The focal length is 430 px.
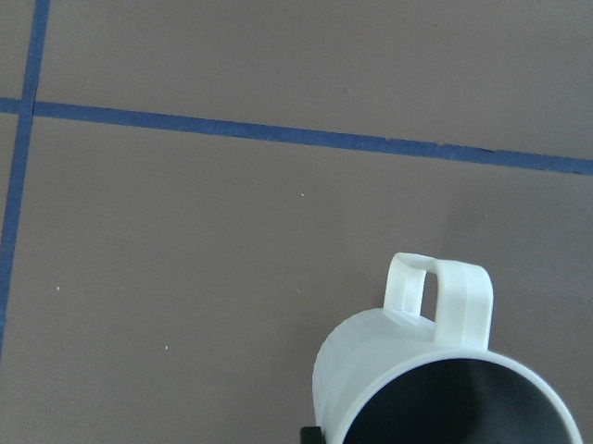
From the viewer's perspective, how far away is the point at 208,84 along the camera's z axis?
0.912ft

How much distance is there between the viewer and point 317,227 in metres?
0.273

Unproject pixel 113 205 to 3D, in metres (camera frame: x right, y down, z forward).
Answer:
(-0.117, -0.012, 0.276)

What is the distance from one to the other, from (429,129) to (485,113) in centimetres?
3.7

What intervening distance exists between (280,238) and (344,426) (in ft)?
0.448

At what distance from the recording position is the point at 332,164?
0.274 metres

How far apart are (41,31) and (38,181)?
0.099 metres

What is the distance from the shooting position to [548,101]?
10.73 inches

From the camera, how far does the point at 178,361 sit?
0.271m

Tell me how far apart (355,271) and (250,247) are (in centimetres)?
6.8

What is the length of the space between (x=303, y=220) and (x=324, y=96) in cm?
8.1

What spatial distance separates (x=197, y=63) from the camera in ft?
0.915

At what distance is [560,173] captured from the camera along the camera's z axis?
271 millimetres

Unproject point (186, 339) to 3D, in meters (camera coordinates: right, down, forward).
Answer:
(-0.069, 0.072, 0.272)

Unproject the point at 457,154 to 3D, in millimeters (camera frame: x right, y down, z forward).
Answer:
(101, -45, 273)

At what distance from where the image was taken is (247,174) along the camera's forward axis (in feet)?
0.903

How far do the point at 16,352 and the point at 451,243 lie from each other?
0.284m

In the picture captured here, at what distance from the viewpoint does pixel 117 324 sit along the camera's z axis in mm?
273
